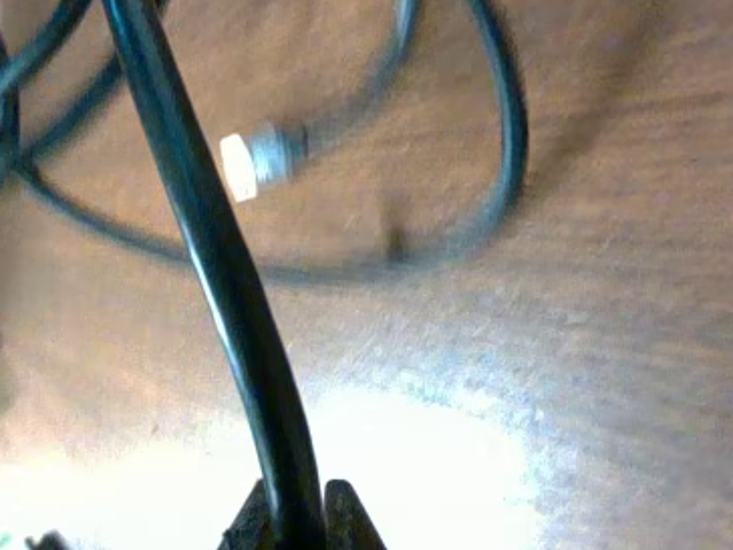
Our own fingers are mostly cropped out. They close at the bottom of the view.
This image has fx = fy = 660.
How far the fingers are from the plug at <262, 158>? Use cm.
17.1
